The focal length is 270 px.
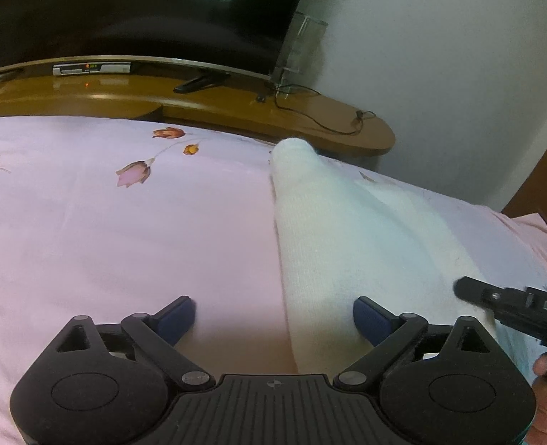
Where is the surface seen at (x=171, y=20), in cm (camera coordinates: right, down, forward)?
(-25.7, -51.4, 50.2)

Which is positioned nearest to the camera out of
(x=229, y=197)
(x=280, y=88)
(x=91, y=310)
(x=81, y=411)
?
(x=81, y=411)

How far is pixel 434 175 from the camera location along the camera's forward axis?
1.188 meters

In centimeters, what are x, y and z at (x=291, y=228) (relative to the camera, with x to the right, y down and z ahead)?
(1.2, 0.4, 19.3)

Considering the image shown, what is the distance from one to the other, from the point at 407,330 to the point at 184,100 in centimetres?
62.2

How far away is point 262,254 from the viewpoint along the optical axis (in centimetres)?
19.3

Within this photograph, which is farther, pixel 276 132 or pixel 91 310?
pixel 276 132

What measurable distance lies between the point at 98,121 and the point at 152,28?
0.467 meters

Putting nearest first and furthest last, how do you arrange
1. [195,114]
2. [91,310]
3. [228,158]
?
[91,310]
[228,158]
[195,114]

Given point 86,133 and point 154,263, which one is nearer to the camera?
point 154,263

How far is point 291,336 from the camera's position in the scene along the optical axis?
14.6 centimetres

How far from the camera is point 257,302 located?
0.535ft

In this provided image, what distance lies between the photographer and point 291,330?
0.489 feet

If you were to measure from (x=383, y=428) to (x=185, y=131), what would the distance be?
1.036ft

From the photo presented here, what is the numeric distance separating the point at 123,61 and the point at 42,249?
68.5 centimetres

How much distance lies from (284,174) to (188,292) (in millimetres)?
129

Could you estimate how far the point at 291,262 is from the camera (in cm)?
17.6

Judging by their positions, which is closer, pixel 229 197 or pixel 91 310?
pixel 91 310

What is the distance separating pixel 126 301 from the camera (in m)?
0.133

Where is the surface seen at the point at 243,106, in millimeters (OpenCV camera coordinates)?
(-74, -281, 611)

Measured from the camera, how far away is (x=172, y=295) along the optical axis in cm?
14.7

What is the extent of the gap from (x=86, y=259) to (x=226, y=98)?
22.92 inches

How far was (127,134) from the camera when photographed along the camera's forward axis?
25.1 centimetres
